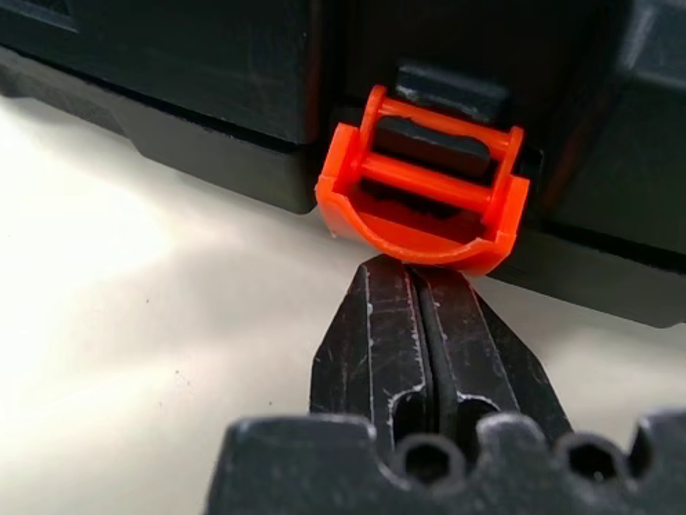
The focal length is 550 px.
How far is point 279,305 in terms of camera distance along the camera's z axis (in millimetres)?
109

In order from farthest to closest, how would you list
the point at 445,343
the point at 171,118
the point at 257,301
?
the point at 257,301 > the point at 171,118 > the point at 445,343

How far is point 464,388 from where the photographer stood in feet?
0.201

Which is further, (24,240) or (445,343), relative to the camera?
(24,240)

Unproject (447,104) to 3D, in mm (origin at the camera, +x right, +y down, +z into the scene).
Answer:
(14, -21, 74)

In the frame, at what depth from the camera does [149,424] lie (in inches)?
3.97

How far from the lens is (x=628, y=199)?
0.224ft

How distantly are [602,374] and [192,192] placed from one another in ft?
0.298

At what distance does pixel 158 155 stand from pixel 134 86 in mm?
30

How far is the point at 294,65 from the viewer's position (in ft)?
0.229

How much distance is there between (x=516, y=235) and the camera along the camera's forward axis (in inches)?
3.04

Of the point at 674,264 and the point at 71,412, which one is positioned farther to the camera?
the point at 71,412

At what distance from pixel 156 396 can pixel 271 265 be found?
0.109ft

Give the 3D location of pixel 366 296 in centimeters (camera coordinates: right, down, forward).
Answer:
(0.3, 0.5, 7.8)

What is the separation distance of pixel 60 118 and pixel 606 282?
0.120 metres

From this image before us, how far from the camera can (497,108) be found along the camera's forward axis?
73 millimetres

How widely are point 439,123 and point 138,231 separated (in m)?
0.071

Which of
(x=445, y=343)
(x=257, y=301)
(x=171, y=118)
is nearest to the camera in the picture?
(x=445, y=343)

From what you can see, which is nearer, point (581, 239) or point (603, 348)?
point (581, 239)

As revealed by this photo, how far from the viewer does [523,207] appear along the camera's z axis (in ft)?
0.239

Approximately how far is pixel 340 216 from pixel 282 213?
0.041 meters

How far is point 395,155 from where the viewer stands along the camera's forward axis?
0.251 ft

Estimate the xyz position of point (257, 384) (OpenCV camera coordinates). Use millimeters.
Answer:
(-16, 24, 104)
